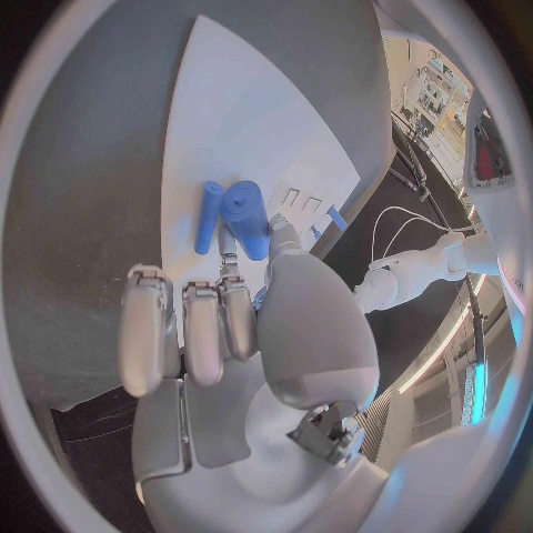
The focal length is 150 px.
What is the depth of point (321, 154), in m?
0.153
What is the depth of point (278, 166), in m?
0.127
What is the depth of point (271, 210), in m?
0.167
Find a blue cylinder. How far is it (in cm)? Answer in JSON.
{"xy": [213, 193], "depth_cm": 8.9}
